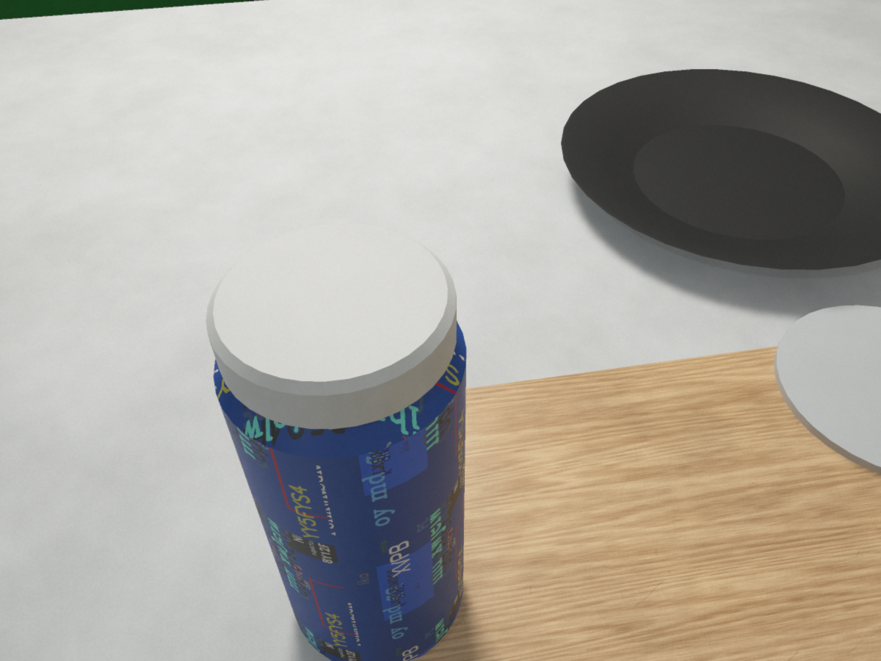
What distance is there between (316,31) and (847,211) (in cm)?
42.9

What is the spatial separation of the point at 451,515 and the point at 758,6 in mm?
609

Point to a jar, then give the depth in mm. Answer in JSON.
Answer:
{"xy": [350, 430], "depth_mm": 160}

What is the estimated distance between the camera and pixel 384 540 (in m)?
0.188

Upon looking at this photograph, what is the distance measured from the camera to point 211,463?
31.2 centimetres

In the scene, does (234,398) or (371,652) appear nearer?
(234,398)

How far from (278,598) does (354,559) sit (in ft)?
0.310

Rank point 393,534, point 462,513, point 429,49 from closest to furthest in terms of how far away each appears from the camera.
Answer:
1. point 393,534
2. point 462,513
3. point 429,49

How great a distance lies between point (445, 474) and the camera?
18.7cm

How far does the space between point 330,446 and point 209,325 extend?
0.123 ft

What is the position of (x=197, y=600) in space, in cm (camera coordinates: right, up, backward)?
(-8.9, -9.8, -27.0)

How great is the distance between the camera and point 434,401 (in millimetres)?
168

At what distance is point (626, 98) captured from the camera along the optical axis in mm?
494

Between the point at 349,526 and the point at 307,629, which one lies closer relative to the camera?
the point at 349,526

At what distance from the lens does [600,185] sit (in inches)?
16.74

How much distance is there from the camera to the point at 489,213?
0.434 meters

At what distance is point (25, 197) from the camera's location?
45.2cm

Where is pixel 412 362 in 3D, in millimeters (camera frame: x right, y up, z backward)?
(-6, -7, -154)
